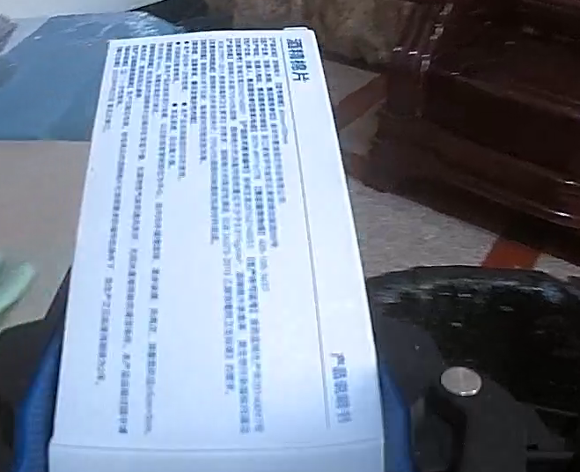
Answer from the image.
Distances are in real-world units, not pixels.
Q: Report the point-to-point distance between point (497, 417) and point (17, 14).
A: 2258 mm
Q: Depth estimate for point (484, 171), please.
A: 1178 mm
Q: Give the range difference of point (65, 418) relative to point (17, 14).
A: -1742 mm
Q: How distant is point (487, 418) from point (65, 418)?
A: 66 mm
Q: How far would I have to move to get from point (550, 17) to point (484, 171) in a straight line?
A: 634 mm
